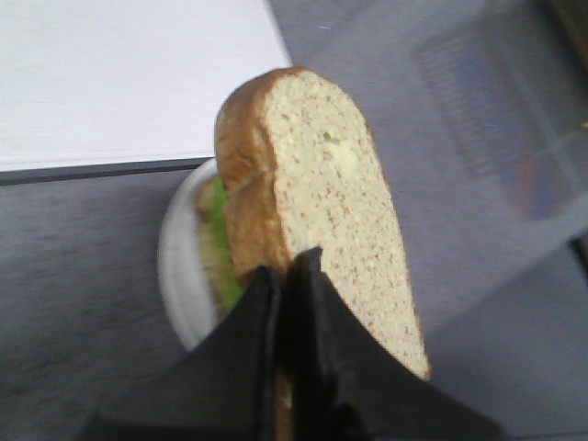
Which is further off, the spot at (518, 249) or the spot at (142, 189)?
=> The spot at (518, 249).
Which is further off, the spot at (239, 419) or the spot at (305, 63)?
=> The spot at (305, 63).
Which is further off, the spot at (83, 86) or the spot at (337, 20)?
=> The spot at (337, 20).
